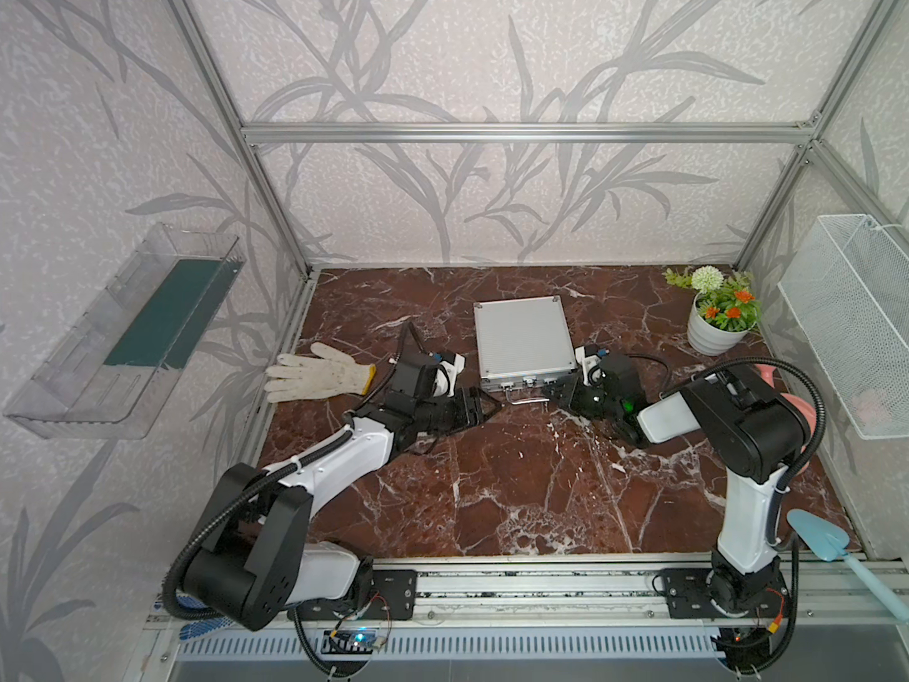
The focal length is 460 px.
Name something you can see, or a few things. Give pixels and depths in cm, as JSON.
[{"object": "potted artificial flower plant", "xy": [725, 309], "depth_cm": 93.8}]
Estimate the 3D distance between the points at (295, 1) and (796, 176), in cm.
106.4
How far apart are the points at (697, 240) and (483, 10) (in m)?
0.769
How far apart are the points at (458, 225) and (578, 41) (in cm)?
50.4
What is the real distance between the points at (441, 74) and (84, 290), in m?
0.676
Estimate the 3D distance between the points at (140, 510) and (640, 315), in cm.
104.4
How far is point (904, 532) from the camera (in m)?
0.777
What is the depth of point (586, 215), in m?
1.164
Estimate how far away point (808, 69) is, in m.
0.885
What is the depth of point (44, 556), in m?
0.575
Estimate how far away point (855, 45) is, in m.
0.836
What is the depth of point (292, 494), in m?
0.450
